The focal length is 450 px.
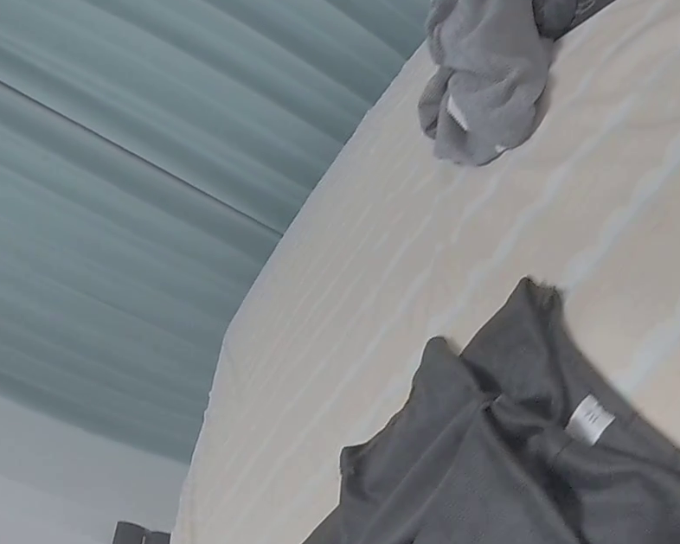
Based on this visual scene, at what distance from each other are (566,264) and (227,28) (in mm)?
1545

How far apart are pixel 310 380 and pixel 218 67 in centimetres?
133.0

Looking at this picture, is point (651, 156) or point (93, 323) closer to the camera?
point (651, 156)

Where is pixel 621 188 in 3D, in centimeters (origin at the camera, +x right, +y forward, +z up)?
(15.5, 22.4, 5.4)

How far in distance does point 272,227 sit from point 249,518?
4.526 ft

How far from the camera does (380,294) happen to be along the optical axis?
1.539 ft

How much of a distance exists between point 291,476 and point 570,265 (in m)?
0.37

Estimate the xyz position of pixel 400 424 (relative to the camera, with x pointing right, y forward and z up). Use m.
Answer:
(0.038, 0.292, -0.102)

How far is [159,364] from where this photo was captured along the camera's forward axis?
7.165 feet

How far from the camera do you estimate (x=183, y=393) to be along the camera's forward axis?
90.27 inches

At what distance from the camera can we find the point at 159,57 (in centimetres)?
151.0

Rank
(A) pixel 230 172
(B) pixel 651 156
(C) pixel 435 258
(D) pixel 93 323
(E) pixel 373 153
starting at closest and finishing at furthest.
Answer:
(B) pixel 651 156 < (C) pixel 435 258 < (E) pixel 373 153 < (A) pixel 230 172 < (D) pixel 93 323

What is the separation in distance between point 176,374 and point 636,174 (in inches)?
90.32

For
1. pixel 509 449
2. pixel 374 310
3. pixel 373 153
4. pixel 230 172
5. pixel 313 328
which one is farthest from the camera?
pixel 230 172

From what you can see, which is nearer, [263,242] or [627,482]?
[627,482]

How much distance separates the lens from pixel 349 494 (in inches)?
11.69

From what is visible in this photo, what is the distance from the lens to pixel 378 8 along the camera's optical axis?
4.624ft

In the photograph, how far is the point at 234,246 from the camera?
185.3 cm

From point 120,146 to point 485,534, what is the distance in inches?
71.97

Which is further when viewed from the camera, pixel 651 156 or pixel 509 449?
pixel 651 156

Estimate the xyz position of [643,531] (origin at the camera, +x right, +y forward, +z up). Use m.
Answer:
(0.103, 0.114, -0.089)

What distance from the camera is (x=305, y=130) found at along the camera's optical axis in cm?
162.2

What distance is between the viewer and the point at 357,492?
29.5 centimetres
